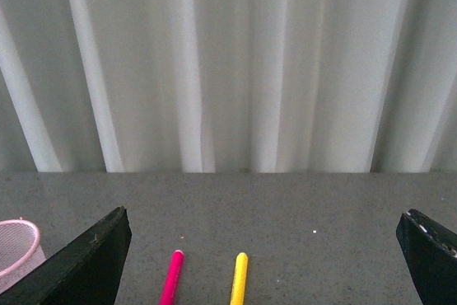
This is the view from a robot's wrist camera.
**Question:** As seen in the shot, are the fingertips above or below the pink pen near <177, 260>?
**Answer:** above

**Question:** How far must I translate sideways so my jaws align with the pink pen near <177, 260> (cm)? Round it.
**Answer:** 8 to the left

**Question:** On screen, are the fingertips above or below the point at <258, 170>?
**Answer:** below

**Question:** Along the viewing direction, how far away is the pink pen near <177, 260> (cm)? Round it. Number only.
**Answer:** 44

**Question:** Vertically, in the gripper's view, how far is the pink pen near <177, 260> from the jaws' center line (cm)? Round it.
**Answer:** 29 down

